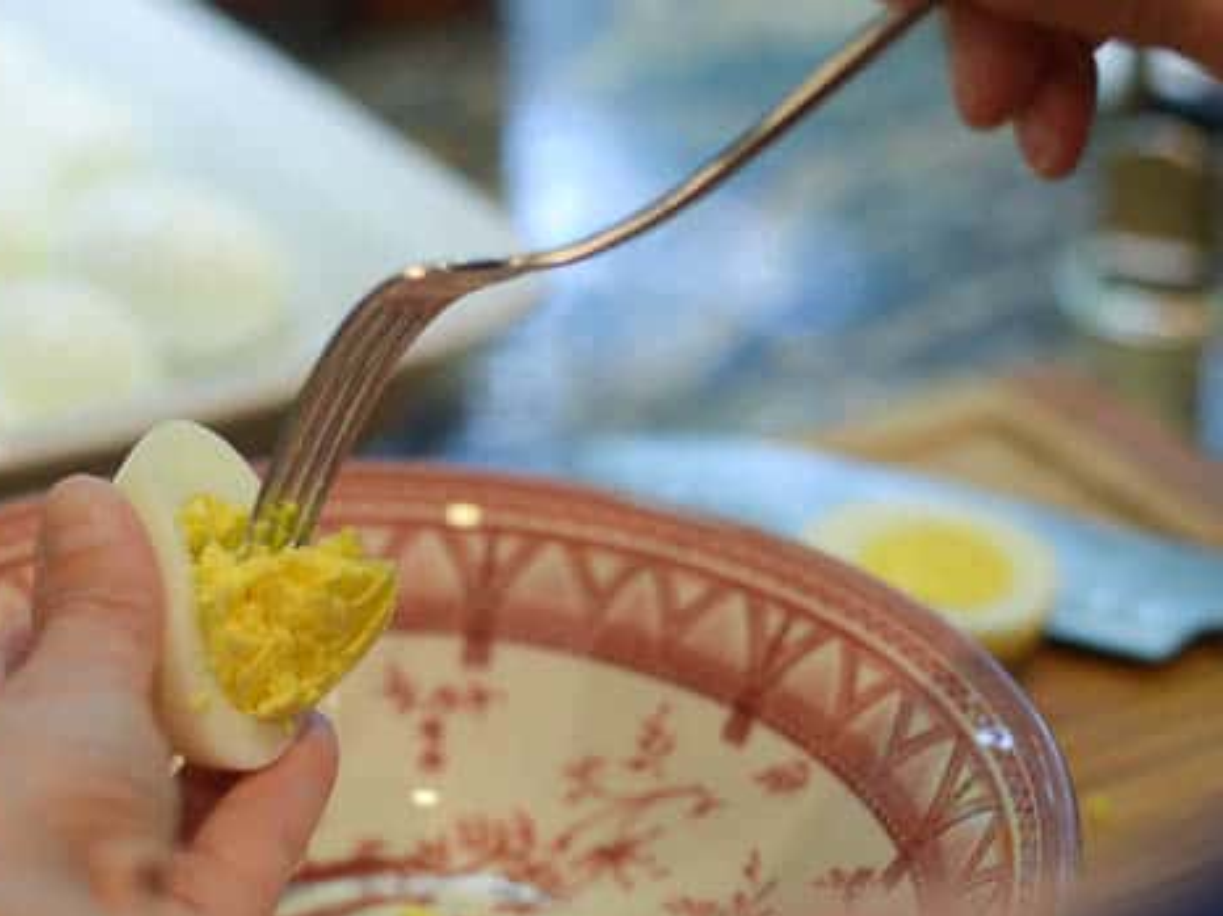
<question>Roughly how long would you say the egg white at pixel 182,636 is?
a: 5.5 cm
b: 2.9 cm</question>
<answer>a</answer>
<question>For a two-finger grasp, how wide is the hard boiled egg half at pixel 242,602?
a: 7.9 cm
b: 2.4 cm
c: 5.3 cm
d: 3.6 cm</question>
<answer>d</answer>
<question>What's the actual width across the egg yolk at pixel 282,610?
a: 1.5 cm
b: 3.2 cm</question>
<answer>b</answer>
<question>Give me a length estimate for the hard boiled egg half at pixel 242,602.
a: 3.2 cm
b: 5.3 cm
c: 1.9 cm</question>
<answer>b</answer>
